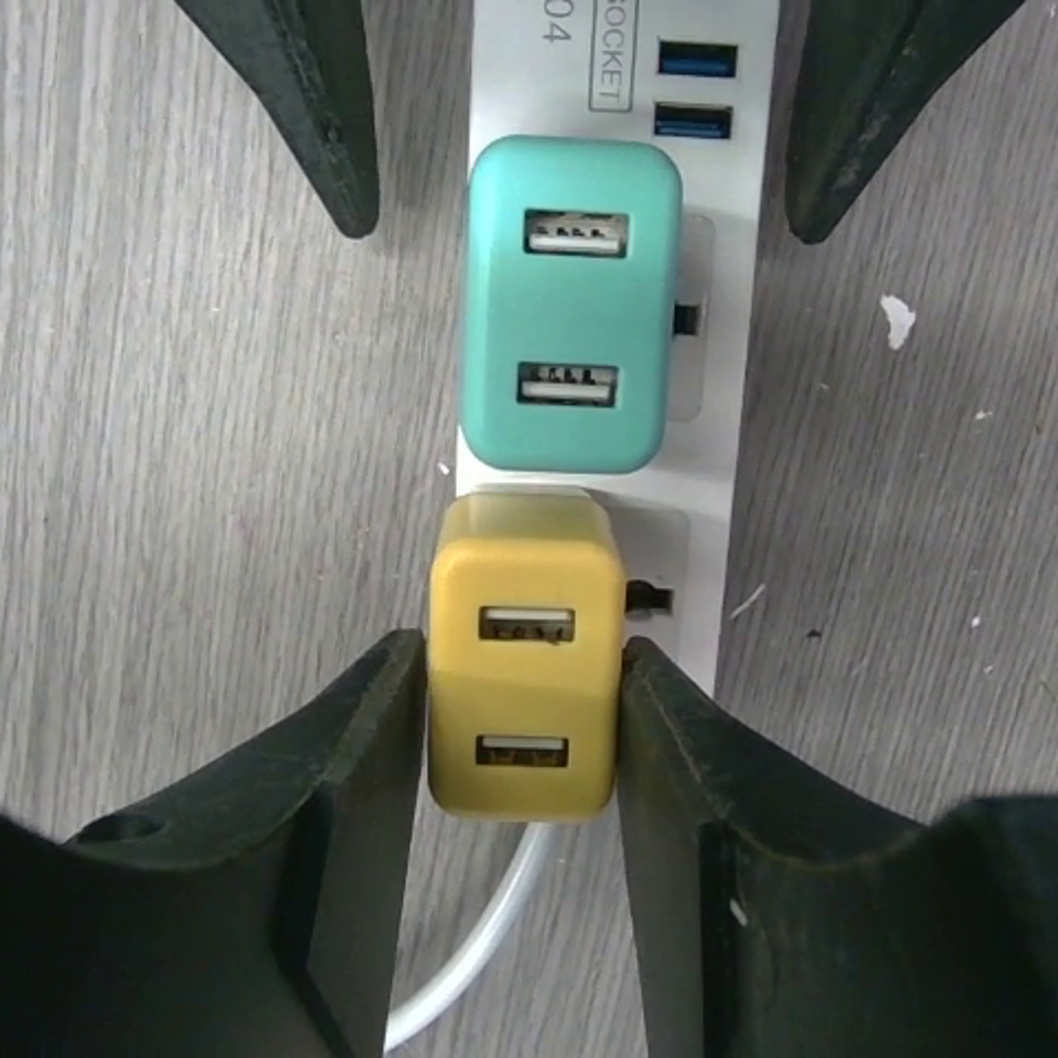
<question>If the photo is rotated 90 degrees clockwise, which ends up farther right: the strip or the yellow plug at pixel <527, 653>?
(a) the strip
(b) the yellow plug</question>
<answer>(a)</answer>
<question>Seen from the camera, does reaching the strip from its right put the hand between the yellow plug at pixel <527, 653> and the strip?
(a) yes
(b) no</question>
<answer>(b)</answer>
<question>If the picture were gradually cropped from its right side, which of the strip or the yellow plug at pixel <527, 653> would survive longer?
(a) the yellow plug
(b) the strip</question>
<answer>(a)</answer>
